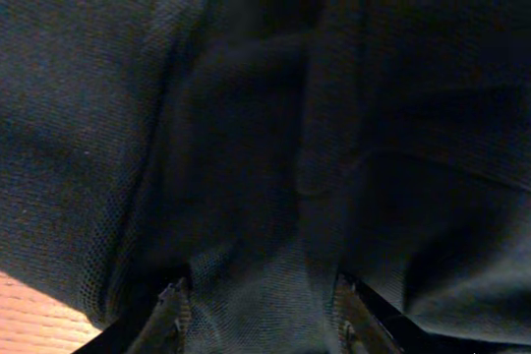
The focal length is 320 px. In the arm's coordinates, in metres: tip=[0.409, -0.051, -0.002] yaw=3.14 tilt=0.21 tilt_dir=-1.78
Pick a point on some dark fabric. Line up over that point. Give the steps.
Dark fabric: pixel (275, 143)
Going straight down, the gripper lands at: (258, 287)
Offset right in the image: about 0.004 m
Offset up in the image: about 0.044 m
Image right, in the arm's axes = (cos(yaw), sin(yaw)) = (cos(3.14), sin(3.14)) = (-1.000, 0.002)
Image up, in the arm's axes = (-sin(yaw), cos(yaw)) = (-0.002, -1.000)
Move = offset right * image right + offset up * image up = 0.004 * (-1.000, 0.002) + 0.044 * (-0.002, -1.000) = (-0.004, -0.044) m
Goal = tip + move = (0.409, -0.051) + (-0.004, -0.044) = (0.405, -0.095) m
Distance to move = sqrt((-0.004)^2 + (-0.044)^2) = 0.044 m
Already lined up (within 0.02 m)? 0.044 >= 0.02, so no
